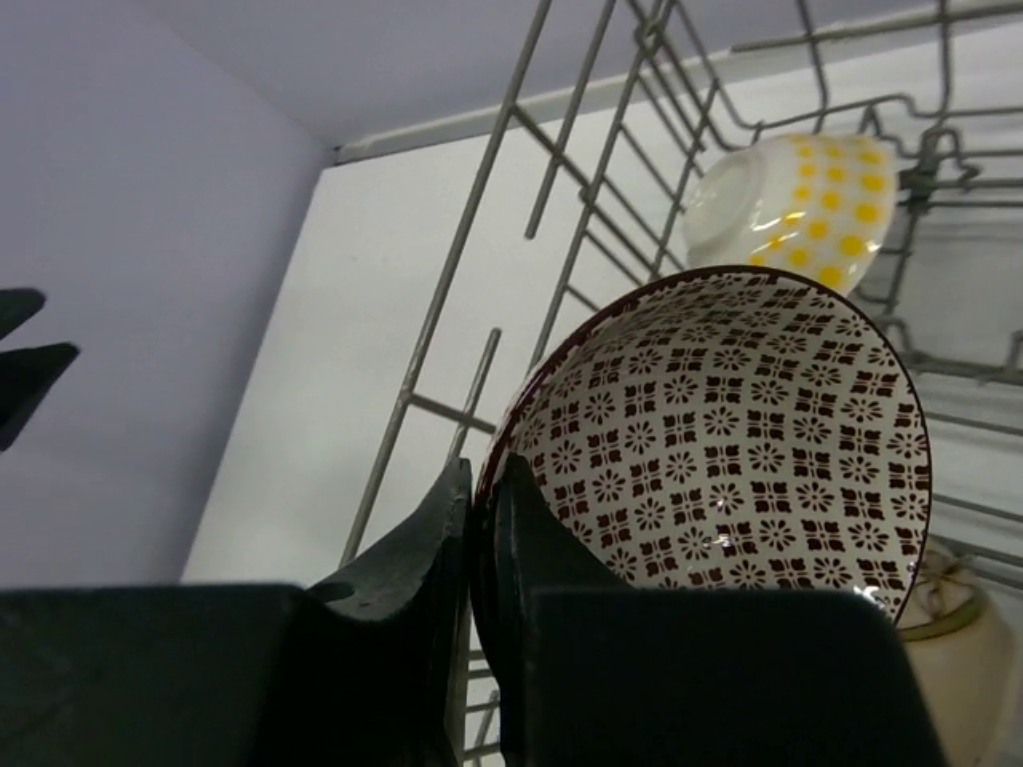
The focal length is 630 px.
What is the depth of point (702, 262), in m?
0.34
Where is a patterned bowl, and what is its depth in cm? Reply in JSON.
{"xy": [736, 433], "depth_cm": 18.5}
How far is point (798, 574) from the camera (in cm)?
17.6
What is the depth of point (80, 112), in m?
0.63
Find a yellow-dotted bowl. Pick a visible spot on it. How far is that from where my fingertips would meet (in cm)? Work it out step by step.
Where the fingertips would meet: pixel (492, 469), depth ≈ 14.9 cm
Yellow-dotted bowl: pixel (800, 198), depth ≈ 30.0 cm
Forward = object depth - fingertip depth = 30.0 - 14.9 = 15.1 cm
Right of the fingertips ≈ 14.2 cm
Down from the fingertips ≈ -11.0 cm
Straight-line distance = √(forward² + right² + down²) = √(15.1² + 14.2² + (-11.0)²) = 23.5 cm
